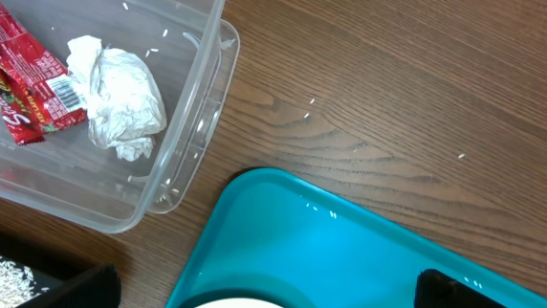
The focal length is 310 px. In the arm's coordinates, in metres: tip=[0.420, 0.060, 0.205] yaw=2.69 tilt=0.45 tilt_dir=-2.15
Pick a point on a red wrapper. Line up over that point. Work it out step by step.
Red wrapper: at (26, 74)
Going straight down, the gripper lands at: (254, 203)
Offset right in the picture ≈ -0.180 m
Offset up in the picture ≈ 0.105 m
Picture right, in the arm's axes = (cos(yaw), sin(yaw)) = (cos(2.69), sin(2.69)) = (-0.900, 0.436)
Picture up, in the arm's axes = (-sin(yaw), cos(yaw)) = (-0.436, -0.900)
Move = offset right × picture right + offset up × picture up = -0.180 × (-0.900, 0.436) + 0.105 × (-0.436, -0.900) = (0.116, -0.173) m
Target = tip + move = (0.420, 0.060) + (0.116, -0.173) = (0.536, -0.113) m
Length of the move = √(0.116² + (-0.173)²) = 0.208 m
Lined up already (within 0.02 m)? 0.208 ≥ 0.02, so no
